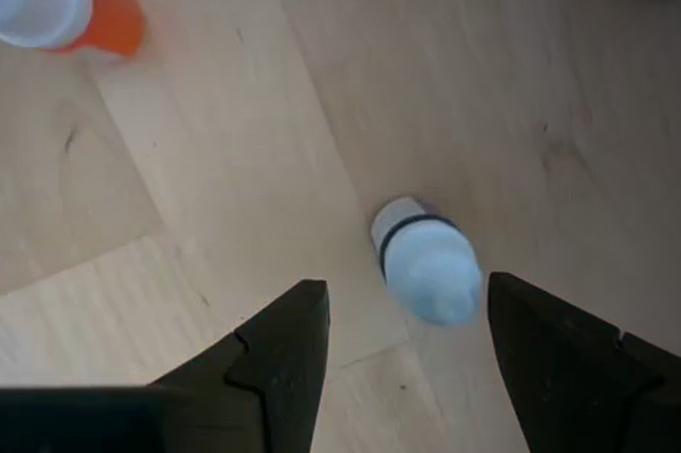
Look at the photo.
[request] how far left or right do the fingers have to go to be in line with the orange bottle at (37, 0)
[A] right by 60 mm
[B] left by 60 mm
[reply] B
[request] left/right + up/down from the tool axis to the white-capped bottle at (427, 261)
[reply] right by 1 mm, then up by 18 mm
